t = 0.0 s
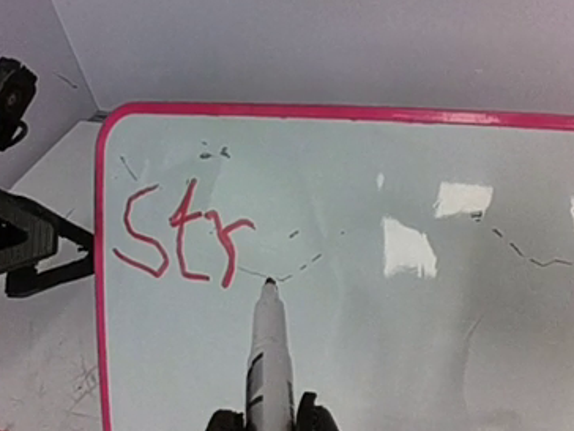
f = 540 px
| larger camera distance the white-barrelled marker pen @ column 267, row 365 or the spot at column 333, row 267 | The spot at column 333, row 267 |
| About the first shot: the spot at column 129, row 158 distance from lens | 24.0cm |
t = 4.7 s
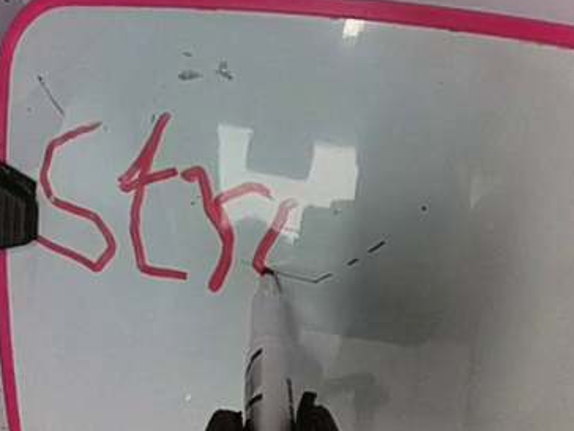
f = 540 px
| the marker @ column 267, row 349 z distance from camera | 11.5cm |
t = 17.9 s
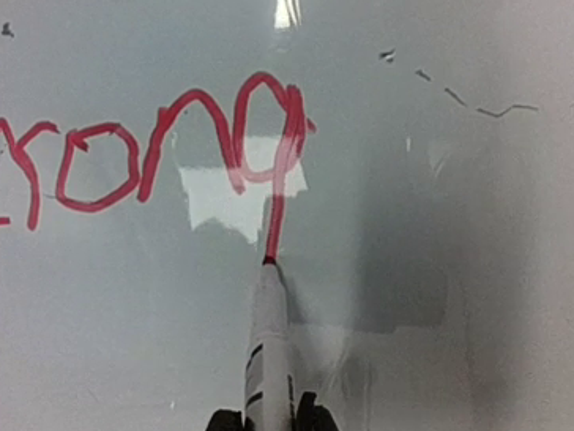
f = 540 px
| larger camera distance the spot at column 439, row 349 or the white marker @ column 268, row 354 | The spot at column 439, row 349 |
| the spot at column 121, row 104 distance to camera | 14.6cm |
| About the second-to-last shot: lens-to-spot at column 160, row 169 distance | 15.1cm |
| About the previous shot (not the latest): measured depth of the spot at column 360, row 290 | 14.7cm |
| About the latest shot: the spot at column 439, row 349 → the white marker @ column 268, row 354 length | 5.8cm |
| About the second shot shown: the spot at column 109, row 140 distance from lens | 15.1cm |
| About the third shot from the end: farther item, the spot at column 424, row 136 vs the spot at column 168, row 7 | The spot at column 168, row 7 |
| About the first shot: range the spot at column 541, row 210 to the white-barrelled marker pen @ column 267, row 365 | 12.8cm |
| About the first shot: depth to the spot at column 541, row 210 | 18.7cm |
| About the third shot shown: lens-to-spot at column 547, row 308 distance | 13.9cm |
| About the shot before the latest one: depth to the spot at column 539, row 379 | 14.0cm |
